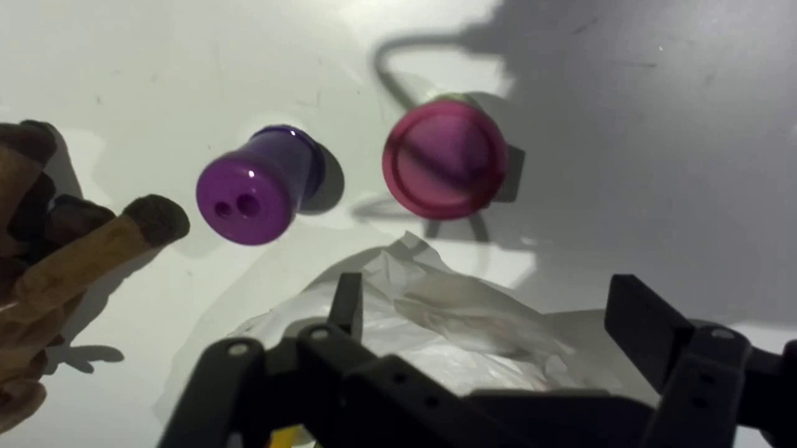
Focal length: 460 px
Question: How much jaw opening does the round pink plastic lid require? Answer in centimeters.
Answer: 5.1 cm

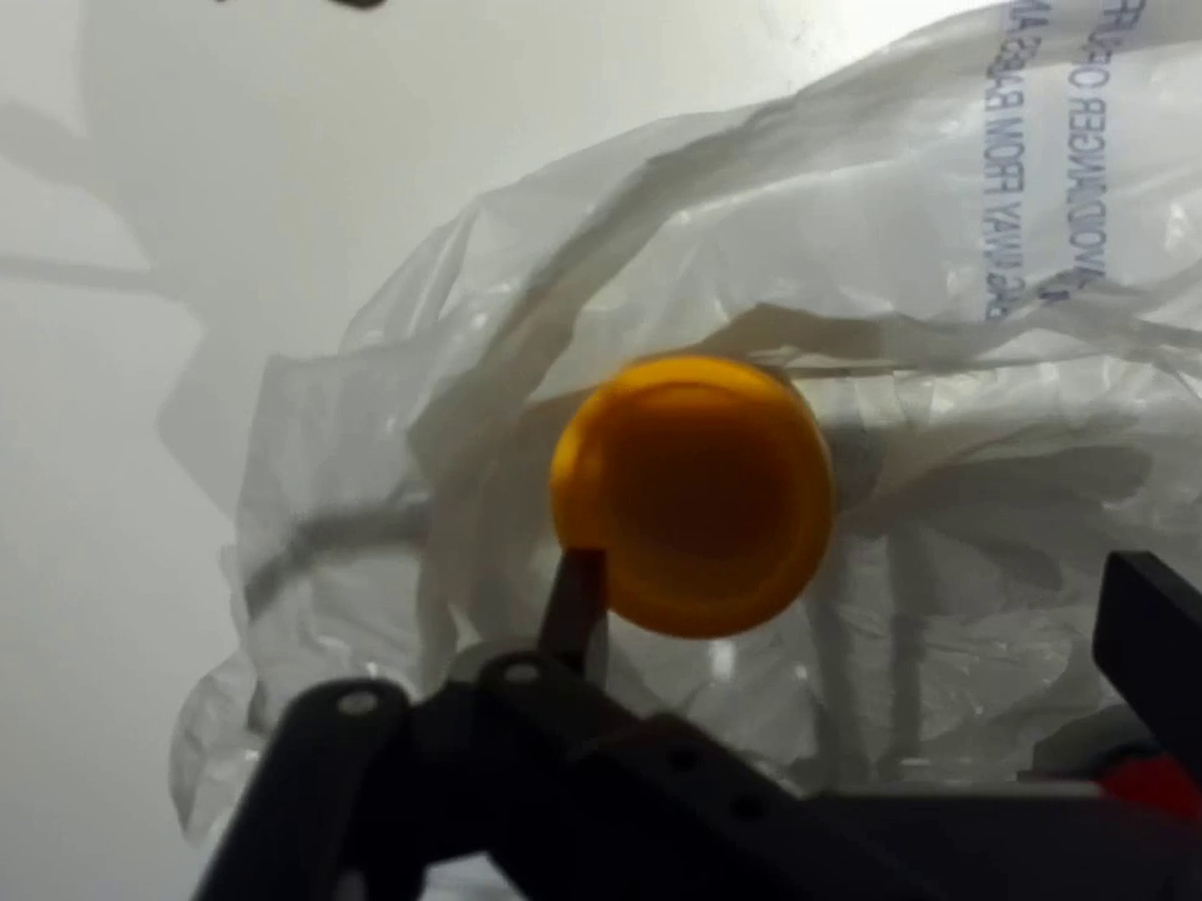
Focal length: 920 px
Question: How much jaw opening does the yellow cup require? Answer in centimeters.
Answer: 4.9 cm

